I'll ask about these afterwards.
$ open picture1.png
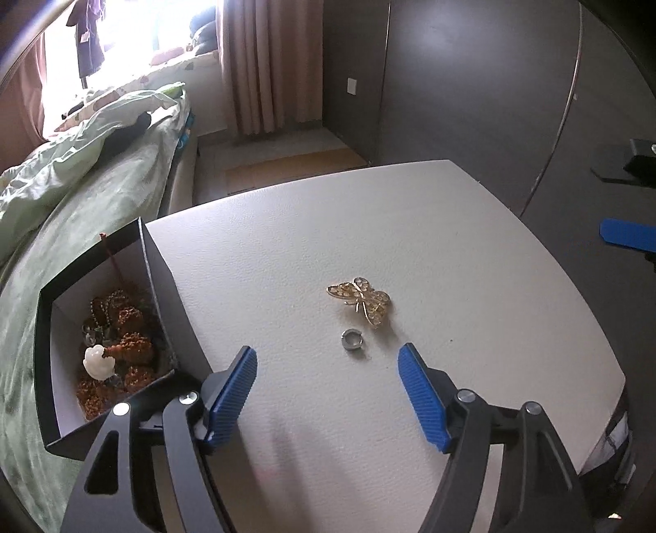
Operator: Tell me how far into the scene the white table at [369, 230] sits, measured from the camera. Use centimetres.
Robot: 20.5
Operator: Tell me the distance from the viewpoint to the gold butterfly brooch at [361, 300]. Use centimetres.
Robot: 15.9
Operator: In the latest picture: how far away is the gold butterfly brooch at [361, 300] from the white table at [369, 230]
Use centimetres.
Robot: 7.3
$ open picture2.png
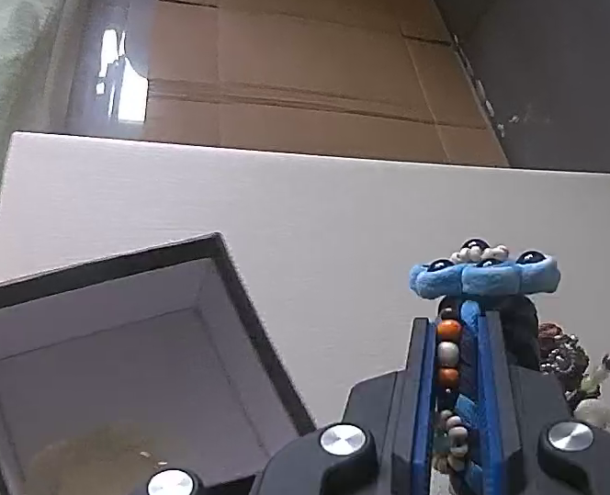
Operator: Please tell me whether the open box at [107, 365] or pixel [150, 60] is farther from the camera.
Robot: pixel [150, 60]
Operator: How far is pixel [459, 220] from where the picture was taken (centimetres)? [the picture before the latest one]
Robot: 21.7
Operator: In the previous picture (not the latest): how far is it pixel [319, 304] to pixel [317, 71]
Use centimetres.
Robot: 159.8
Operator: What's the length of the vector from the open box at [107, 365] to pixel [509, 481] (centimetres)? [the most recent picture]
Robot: 18.9
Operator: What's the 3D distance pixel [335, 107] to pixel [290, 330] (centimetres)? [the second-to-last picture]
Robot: 152.6
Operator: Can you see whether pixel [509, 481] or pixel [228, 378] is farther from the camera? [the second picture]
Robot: pixel [228, 378]
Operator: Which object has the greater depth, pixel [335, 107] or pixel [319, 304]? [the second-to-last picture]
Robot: pixel [335, 107]
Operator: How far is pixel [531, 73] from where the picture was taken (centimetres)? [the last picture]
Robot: 99.8
